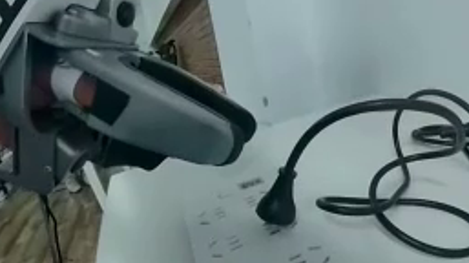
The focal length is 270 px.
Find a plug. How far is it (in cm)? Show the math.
Location: (278, 207)
Endpoints: (275, 179), (275, 225)
Size in the image = 225 - 179 = 46 px
Real size ~ 3.2 cm
Distance from the camera = focal length * real size / size in the image = 270 * 3.2 / 46 = 18.8 cm
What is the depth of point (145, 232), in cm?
27.0
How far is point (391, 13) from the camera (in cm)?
52.9
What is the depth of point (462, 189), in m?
0.246
